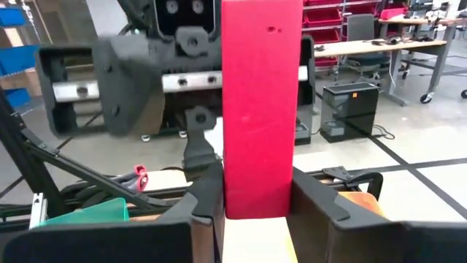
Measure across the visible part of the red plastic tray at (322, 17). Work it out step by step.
True span ≈ 56.0 cm
Opposite edges: (307, 18), (341, 16)
Span in the image = sqrt((341 - 307)^2 + (18 - 16)^2) = 34 px
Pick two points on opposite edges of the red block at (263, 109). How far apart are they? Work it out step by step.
True span ≈ 2.4 cm
Opposite edges: (223, 109), (295, 109)
Span in the image = 295 - 223 = 72 px
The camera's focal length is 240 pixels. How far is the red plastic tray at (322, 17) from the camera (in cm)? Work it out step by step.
Distance from the camera = focal length * true span / span in the image = 240 * 56.0 / 34 = 395.3 cm
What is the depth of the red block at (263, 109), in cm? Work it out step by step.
Distance from the camera = focal length * true span / span in the image = 240 * 2.4 / 72 = 8.0 cm
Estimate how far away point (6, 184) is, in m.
2.241
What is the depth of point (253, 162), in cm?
8.3
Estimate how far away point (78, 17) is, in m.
4.490
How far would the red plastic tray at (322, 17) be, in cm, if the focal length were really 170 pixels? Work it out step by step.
Distance from the camera = focal length * true span / span in the image = 170 * 56.0 / 34 = 280.0 cm
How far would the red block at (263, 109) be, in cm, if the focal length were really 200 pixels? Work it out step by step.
Distance from the camera = focal length * true span / span in the image = 200 * 2.4 / 72 = 6.7 cm
